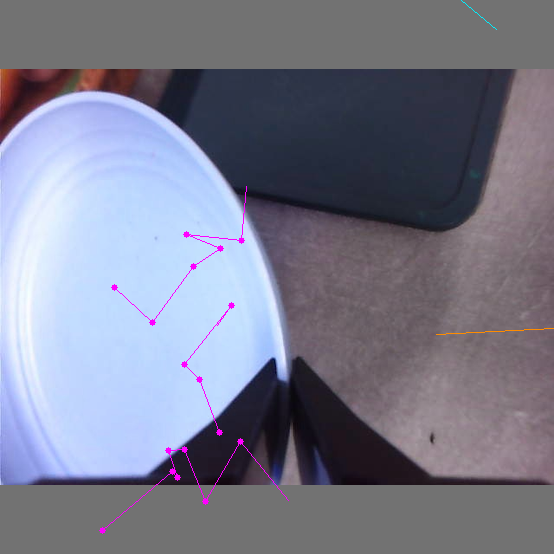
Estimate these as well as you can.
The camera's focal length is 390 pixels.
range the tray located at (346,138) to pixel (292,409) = 23.6cm
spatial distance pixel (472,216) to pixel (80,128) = 22.6cm
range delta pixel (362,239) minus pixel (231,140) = -5.1cm
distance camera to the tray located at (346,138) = 29.2cm
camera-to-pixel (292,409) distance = 10.6cm
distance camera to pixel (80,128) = 14.6cm
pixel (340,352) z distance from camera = 25.1cm
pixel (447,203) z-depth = 25.7cm
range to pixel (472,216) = 25.3cm
